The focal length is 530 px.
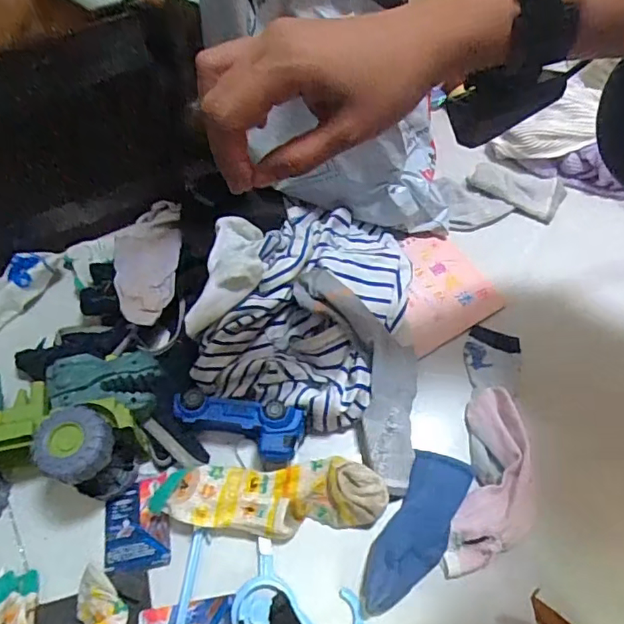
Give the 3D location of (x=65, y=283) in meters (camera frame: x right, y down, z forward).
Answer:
(-0.286, -0.033, 0.621)

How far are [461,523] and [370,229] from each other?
34.5 cm

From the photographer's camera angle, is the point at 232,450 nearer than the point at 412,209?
Yes

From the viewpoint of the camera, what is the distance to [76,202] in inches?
24.36

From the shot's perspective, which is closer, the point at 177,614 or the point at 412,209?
the point at 177,614

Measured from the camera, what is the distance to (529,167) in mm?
698

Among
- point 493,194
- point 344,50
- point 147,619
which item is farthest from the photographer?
point 493,194

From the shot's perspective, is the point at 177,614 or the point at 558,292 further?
the point at 558,292

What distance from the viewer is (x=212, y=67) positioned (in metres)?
0.295

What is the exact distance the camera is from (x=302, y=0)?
473 millimetres

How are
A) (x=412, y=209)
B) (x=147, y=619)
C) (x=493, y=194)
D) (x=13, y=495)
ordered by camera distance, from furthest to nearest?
1. (x=493, y=194)
2. (x=412, y=209)
3. (x=13, y=495)
4. (x=147, y=619)

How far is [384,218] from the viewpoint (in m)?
0.636

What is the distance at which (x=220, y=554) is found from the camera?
0.486 meters

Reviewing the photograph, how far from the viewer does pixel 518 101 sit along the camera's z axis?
12.88 inches

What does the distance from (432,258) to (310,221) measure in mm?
151

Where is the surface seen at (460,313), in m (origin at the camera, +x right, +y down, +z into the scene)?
(0.168, 0.002, 0.605)

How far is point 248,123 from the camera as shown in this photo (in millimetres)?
278

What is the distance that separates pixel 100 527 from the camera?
0.496 m

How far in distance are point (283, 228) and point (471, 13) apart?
1.268 feet

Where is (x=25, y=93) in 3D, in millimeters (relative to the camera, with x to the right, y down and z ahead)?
(-278, -213, 520)

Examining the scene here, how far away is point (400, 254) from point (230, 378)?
242mm

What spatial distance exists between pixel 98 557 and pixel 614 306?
0.609 metres

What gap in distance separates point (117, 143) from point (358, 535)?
1.535 ft
